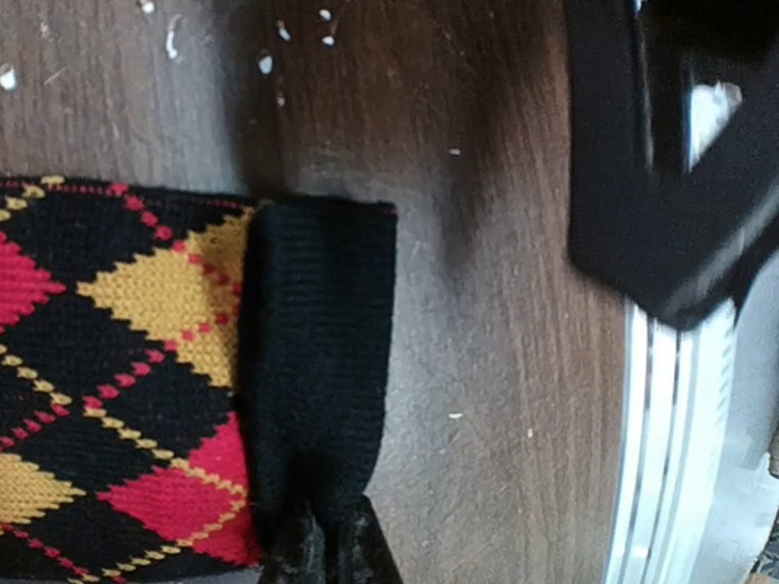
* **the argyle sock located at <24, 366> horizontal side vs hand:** left
